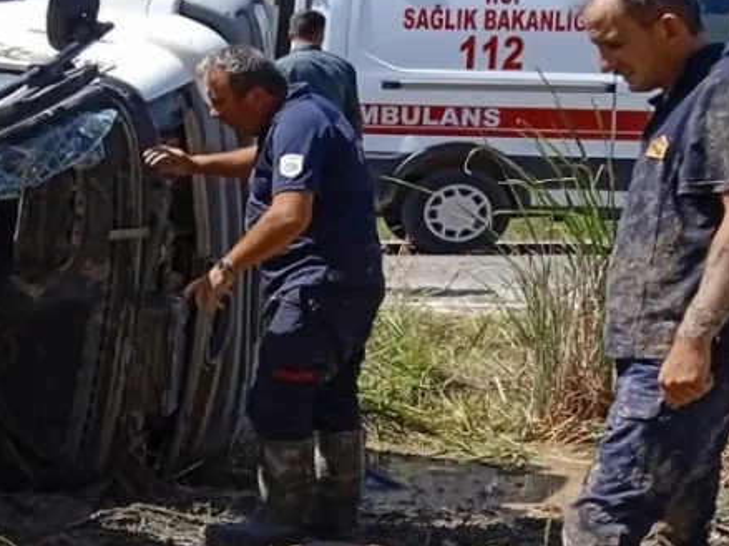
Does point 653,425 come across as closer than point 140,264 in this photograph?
Yes

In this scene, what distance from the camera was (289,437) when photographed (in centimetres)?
493

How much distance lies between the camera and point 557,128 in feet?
36.9

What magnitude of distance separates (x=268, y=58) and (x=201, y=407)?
119cm

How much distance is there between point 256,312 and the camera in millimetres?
5684

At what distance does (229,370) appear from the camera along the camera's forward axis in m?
5.61

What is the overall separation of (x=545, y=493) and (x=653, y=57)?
2684mm

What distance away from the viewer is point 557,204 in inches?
275

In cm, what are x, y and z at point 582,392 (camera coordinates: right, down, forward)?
(83, 46, 675)

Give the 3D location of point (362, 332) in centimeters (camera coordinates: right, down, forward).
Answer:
(-1, 17, 498)

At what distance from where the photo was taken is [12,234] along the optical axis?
4811 millimetres

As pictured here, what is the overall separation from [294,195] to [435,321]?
3.36 meters

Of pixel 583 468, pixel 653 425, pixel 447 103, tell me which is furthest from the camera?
pixel 447 103

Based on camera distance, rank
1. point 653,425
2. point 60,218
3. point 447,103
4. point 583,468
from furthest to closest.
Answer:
point 447,103, point 583,468, point 60,218, point 653,425

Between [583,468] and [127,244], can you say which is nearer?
[127,244]

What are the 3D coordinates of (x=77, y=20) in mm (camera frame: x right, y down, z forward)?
(-849, -751, 5020)

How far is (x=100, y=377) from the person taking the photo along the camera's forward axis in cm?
491

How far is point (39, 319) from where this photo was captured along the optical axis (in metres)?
4.83

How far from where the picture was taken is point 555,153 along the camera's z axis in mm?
7121

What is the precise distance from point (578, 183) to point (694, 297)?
341 centimetres

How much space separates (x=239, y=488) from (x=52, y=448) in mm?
831

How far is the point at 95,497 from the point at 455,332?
9.74ft

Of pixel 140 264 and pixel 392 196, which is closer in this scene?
pixel 140 264
